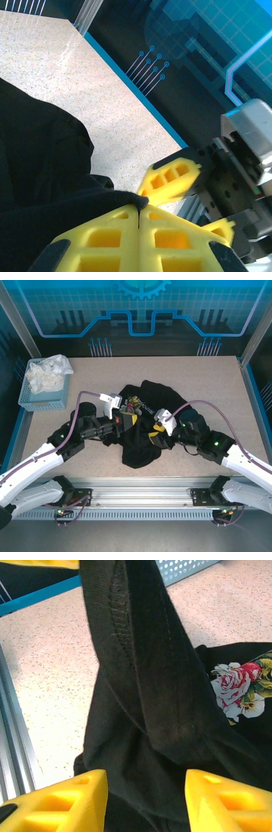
Say the move that gets the fingers lined up with the shirt @ (136, 645). I need it in m. 0.004 m left, 0.054 m up
How far must you still advance to be level with the shirt @ (136, 645) in m? 0.013 m
